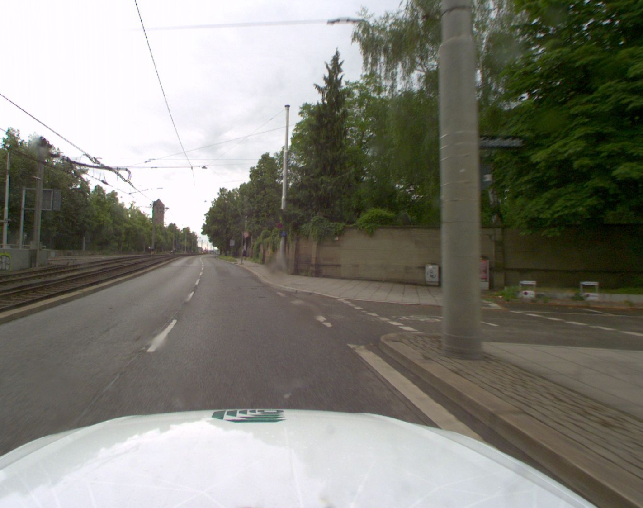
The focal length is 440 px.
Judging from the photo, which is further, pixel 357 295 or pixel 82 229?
pixel 82 229

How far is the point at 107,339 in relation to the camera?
6.92 metres

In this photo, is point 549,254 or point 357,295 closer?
point 357,295

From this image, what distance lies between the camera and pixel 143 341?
6778mm

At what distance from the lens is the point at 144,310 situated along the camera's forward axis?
33.1 ft

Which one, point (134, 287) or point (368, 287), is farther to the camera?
point (368, 287)

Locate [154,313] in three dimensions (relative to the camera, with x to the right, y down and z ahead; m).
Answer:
(-3.94, 1.38, 9.73)

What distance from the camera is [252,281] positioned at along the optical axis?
2048 centimetres

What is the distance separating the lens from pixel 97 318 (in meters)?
8.82

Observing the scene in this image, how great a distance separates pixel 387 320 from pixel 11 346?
23.3ft

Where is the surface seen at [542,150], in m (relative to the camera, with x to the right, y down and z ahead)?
(7.62, -3.66, 17.38)

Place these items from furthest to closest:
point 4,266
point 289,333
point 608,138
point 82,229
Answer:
point 82,229 → point 4,266 → point 608,138 → point 289,333

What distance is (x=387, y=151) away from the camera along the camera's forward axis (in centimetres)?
2469

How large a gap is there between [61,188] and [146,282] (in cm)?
4234

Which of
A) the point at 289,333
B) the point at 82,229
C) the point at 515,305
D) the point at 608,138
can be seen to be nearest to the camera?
the point at 289,333

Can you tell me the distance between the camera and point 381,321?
9578 mm

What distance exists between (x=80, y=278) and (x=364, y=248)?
14373 millimetres

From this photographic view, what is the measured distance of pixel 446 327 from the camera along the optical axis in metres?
6.09

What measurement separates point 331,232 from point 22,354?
61.9ft

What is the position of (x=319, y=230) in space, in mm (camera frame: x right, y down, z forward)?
(-369, -1215, 23914)

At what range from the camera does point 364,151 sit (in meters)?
32.2

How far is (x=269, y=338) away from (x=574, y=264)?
18.9 metres

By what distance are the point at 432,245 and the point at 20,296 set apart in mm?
17938
